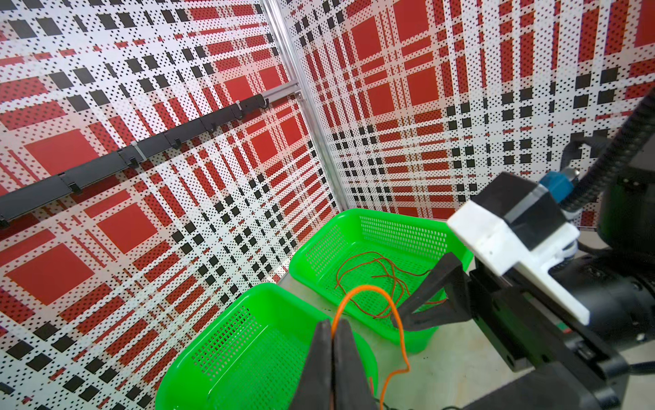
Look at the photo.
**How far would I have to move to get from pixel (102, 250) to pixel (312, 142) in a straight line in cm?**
60.8 cm

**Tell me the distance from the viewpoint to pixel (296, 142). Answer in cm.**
77.3 cm

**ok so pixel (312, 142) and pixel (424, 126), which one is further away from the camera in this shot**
pixel (312, 142)

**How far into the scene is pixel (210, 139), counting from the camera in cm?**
56.4 cm

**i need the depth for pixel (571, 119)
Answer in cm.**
45.5 cm

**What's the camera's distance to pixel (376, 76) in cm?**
61.7 cm

